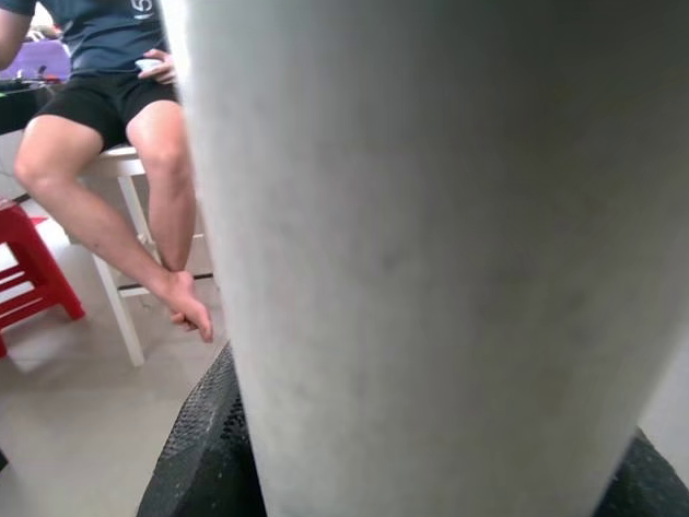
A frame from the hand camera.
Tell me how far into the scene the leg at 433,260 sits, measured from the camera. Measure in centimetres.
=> Around 4.9cm.
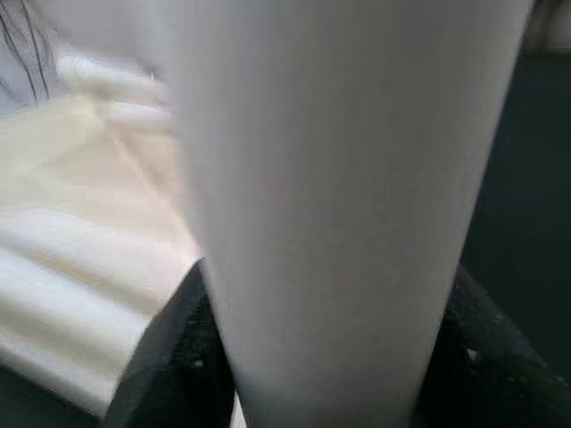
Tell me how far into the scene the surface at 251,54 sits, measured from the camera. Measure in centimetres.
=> Around 4.6cm.
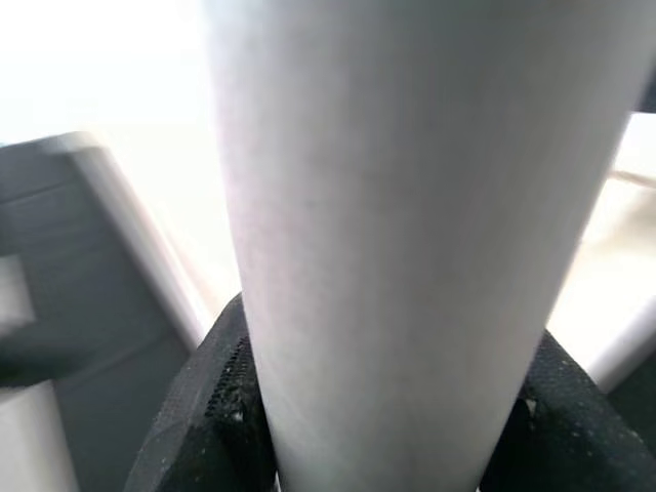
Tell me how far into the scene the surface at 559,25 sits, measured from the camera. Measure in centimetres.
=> Around 4.0cm.
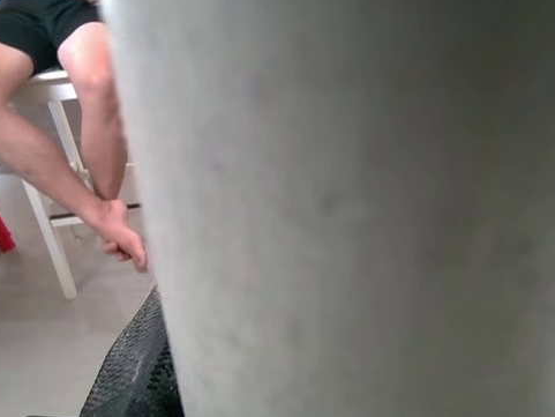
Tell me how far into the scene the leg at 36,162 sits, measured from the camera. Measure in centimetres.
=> Around 104.9cm.
